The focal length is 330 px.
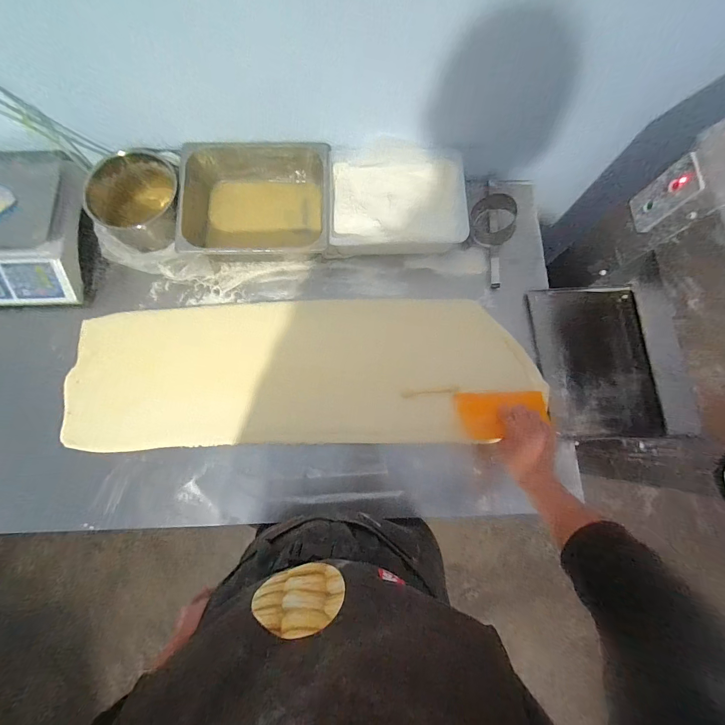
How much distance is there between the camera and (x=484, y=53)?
0.599 meters

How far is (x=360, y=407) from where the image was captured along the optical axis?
727mm

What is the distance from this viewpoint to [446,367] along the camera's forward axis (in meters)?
0.717

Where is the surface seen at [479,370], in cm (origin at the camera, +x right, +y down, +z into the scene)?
(25.1, 1.7, 71.3)

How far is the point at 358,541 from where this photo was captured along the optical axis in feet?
1.460

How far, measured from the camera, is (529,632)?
50.14 inches

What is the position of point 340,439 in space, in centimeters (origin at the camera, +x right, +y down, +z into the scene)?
(-4.8, 16.8, 72.0)

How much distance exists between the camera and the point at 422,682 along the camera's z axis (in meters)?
0.200

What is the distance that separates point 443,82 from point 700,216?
0.513 meters

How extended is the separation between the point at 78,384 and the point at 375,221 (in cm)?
75.8

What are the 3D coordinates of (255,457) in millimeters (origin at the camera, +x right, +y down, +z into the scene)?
(-231, 205, 719)

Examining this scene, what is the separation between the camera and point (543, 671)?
3.977 ft

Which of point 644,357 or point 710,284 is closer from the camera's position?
point 710,284

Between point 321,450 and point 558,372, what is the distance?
558 millimetres

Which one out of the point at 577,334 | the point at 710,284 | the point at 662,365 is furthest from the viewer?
the point at 577,334

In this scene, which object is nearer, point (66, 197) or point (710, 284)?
point (710, 284)

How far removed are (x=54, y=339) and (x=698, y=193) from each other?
1.303 m

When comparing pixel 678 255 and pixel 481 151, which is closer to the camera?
pixel 678 255

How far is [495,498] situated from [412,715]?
0.576 meters

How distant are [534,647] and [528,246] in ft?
4.711

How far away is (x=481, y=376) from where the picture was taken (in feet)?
2.328

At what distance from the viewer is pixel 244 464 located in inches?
28.22

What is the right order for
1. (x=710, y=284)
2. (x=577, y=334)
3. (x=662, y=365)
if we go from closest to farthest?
(x=710, y=284) < (x=662, y=365) < (x=577, y=334)
